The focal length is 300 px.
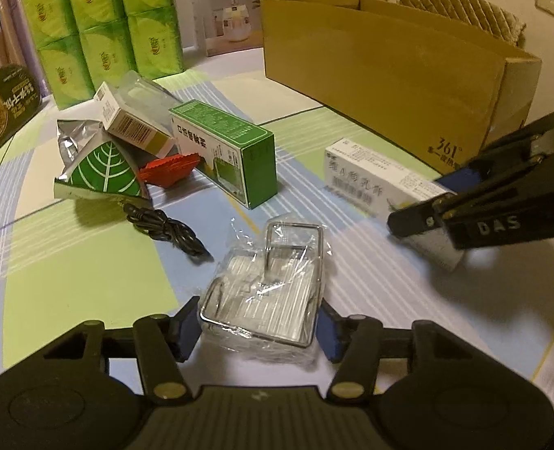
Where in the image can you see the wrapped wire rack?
[265, 284]

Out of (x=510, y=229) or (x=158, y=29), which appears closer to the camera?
(x=510, y=229)

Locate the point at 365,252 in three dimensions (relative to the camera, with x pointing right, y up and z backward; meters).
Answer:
(0.061, -0.019, -0.203)

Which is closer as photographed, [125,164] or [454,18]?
[125,164]

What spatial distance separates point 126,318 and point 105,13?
47.2cm

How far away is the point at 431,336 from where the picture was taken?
3.20 inches

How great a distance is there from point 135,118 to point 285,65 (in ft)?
0.766

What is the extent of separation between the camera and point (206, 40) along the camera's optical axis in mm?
514

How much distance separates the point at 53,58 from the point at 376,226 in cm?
54.4

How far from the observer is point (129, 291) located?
18.4cm

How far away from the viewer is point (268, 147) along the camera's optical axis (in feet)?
0.703

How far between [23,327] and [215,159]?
7.95 inches

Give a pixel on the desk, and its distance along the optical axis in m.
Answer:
(61, 255), 0.204 m

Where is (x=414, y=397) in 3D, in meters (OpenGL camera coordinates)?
(0.031, -0.037, -0.054)

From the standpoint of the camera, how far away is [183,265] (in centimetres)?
19.9

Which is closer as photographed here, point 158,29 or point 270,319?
point 270,319

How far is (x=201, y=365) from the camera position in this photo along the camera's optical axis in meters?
0.151

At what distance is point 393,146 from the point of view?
299 millimetres

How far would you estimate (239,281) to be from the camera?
0.153 m
